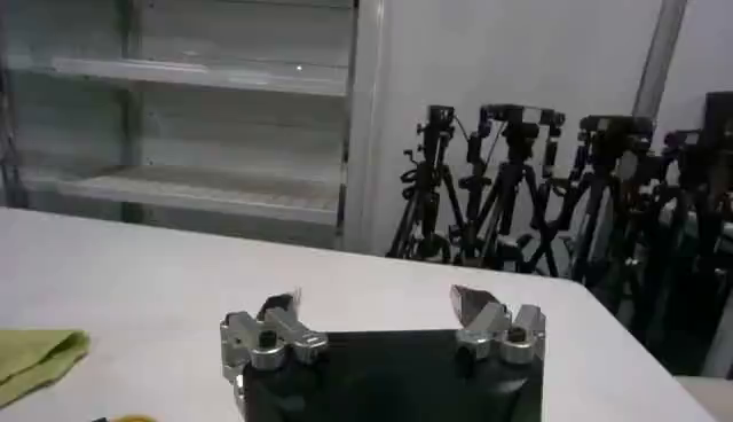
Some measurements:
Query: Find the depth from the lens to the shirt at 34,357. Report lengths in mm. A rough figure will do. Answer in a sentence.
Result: Seen from the camera, the shirt at 34,357 lies at a depth of 332 millimetres.
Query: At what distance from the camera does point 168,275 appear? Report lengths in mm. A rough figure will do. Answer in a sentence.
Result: Point 168,275 has a depth from the camera of 506 millimetres.
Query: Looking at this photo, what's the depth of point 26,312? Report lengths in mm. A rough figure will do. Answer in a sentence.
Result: Looking through the camera, point 26,312 is about 398 millimetres away.
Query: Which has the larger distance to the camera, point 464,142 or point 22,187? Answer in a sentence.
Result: Of point 464,142 and point 22,187, the more remote from the camera is point 464,142.
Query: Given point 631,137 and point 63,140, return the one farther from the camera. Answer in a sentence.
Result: Seen from the camera, of point 631,137 and point 63,140 the further one is point 63,140.
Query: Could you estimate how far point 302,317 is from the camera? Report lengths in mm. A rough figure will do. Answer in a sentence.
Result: Point 302,317 appears at a camera distance of 439 millimetres.
